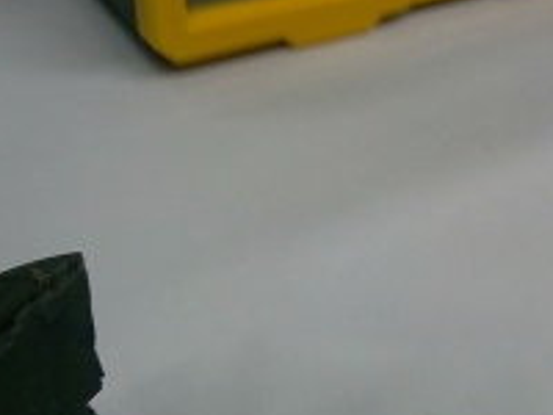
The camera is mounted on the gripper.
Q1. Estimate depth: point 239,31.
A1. about 29.7 centimetres

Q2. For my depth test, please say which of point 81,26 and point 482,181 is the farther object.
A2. point 81,26

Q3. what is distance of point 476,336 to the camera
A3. about 19.2 centimetres

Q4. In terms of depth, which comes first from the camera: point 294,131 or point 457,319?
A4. point 457,319

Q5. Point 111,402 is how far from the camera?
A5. about 17.1 centimetres

